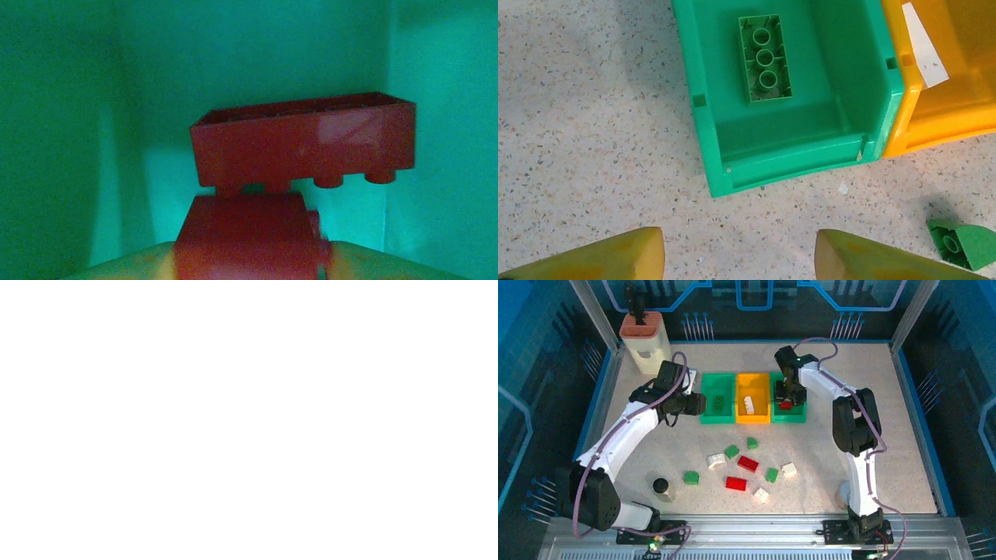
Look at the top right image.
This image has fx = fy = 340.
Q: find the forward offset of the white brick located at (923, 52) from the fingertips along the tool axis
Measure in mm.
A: 177
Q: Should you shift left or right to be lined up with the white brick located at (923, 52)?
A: right
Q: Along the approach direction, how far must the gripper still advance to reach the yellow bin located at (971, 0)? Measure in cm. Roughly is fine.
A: 22
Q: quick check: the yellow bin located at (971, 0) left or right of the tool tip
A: right
